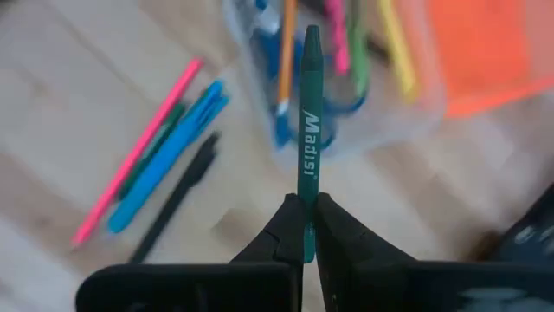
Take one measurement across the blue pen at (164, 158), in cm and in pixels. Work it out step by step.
Physical size ≈ 13.2 cm
Opposite edges: (108, 228), (223, 86)
Size in pixels = √((223 - 108)² + (228 - 86)²) = 183 px
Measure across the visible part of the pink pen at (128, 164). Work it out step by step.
Physical size ≈ 16.5 cm
Opposite edges: (74, 246), (199, 59)
Size in pixels = √((199 - 74)² + (246 - 59)²) = 225 px
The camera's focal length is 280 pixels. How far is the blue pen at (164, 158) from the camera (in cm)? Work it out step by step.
Depth = focal length × physical size / size in pixels = 280 × 13.2 / 183 = 20.2 cm
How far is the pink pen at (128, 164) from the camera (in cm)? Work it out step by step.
Depth = focal length × physical size / size in pixels = 280 × 16.5 / 225 = 20.5 cm
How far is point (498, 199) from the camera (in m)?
0.266
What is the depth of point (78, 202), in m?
0.205
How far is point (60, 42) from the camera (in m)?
0.196
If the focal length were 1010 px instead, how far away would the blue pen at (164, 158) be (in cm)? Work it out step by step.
Depth = focal length × physical size / size in pixels = 1010 × 13.2 / 183 = 72.9 cm
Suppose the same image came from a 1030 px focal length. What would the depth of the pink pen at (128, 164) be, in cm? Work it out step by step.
Depth = focal length × physical size / size in pixels = 1030 × 16.5 / 225 = 75.5 cm
